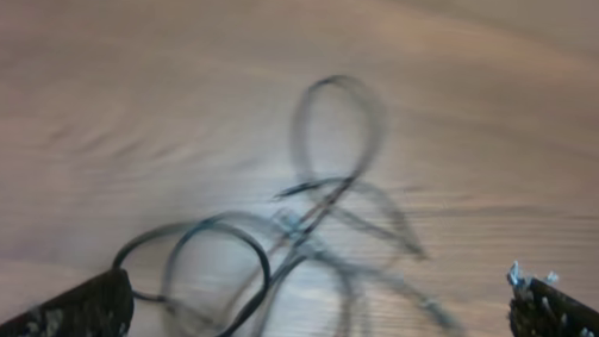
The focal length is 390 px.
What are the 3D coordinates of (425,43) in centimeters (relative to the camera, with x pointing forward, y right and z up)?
(48.1, 16.3, 16.1)

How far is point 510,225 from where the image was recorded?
448 millimetres

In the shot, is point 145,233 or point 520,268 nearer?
point 145,233

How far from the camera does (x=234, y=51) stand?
16.63 inches

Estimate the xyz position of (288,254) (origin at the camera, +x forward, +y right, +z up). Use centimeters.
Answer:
(38.6, -1.0, -8.4)

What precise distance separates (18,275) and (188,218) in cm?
13.9

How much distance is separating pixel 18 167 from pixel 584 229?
2.057 feet

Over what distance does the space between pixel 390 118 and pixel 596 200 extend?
1.015 feet

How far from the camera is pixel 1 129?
35.9 centimetres

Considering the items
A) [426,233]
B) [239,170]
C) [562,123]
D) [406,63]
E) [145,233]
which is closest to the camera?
[145,233]

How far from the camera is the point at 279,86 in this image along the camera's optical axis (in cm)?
42.5

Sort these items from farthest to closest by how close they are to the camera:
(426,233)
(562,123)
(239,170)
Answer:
(562,123) → (426,233) → (239,170)

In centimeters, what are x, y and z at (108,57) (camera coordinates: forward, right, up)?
(39.3, -18.8, 11.0)

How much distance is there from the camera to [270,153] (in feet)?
1.33

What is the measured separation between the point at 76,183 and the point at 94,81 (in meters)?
0.10

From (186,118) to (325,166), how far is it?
0.493ft

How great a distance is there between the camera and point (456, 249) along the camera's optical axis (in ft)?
1.40

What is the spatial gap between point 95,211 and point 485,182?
1.370 ft

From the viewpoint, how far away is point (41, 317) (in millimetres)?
71

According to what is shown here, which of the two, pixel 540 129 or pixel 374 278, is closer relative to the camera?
pixel 374 278

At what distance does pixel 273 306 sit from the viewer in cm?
37.2

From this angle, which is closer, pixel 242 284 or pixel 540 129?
pixel 242 284

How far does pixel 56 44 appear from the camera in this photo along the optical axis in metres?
0.39
